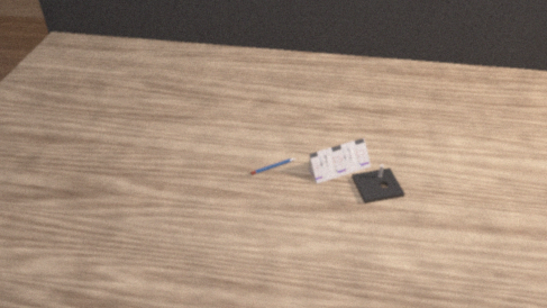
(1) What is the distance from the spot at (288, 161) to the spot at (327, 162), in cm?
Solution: 9.1 cm.
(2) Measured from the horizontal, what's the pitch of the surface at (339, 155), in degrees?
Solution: 51°.
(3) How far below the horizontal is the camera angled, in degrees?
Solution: 43°.
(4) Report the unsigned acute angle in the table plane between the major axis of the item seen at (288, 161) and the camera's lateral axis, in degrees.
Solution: 26°.
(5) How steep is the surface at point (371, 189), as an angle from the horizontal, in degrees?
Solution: 0°.
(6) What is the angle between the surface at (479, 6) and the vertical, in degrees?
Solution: 0°.
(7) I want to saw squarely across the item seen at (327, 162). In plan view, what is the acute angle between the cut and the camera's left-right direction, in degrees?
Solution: 67°.
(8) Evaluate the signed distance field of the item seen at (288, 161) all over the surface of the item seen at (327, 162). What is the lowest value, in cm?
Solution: 4.4 cm.
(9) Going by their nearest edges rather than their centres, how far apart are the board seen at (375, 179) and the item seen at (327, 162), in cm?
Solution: 1.3 cm.
